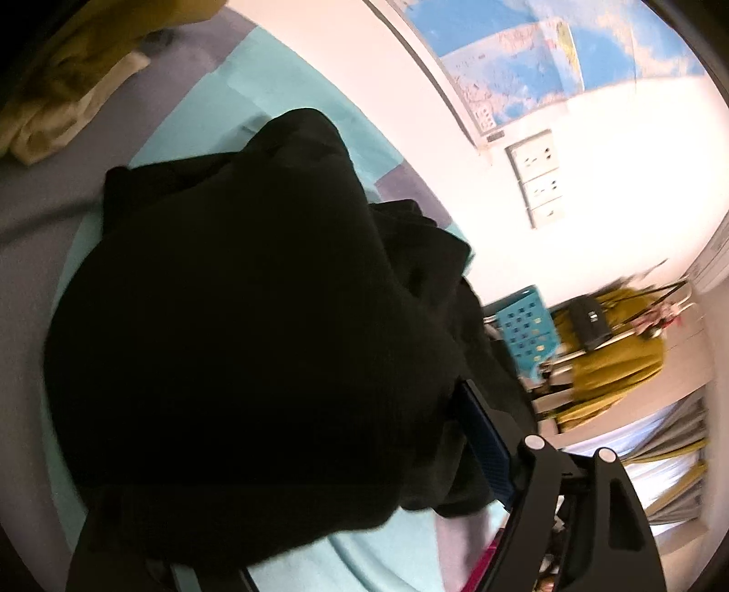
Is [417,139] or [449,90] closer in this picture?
[449,90]

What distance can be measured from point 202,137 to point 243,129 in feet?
0.144

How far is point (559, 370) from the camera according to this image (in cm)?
96.9

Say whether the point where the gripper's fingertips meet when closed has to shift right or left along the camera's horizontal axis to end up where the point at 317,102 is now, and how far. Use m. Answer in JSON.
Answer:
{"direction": "left", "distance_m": 0.053}

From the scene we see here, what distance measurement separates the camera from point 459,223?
0.491 metres

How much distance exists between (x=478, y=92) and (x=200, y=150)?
32.3cm

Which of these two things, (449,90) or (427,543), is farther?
(449,90)

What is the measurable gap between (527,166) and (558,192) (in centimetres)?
12.0

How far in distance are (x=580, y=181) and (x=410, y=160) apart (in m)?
0.355

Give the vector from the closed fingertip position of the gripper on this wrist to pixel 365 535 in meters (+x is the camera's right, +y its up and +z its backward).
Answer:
(0.000, -0.103, -0.007)

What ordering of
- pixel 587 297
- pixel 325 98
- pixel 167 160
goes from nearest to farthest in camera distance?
pixel 167 160 < pixel 325 98 < pixel 587 297

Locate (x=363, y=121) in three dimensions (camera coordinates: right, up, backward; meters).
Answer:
(-0.003, 0.232, -0.278)

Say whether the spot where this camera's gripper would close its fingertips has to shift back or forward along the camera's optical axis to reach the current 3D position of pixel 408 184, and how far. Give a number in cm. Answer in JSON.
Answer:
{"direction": "forward", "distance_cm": 24.4}

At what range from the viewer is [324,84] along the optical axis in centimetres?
22.4

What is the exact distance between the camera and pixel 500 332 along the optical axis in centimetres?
85.9

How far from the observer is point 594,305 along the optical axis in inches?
35.11

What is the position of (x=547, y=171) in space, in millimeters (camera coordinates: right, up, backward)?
(313, 248, -365)

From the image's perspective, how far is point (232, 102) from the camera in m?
0.156

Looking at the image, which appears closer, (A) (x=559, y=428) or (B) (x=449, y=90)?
(B) (x=449, y=90)

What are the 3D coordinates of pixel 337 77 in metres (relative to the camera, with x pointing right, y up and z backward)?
(-0.031, 0.263, -0.226)

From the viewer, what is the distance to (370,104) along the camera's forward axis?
10.43 inches

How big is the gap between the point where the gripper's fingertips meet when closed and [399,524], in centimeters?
12.5

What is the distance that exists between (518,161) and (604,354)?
955mm

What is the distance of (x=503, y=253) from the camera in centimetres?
60.9

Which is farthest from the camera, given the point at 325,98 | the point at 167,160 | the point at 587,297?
the point at 587,297

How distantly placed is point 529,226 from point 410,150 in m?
0.343

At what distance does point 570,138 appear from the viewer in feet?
0.962
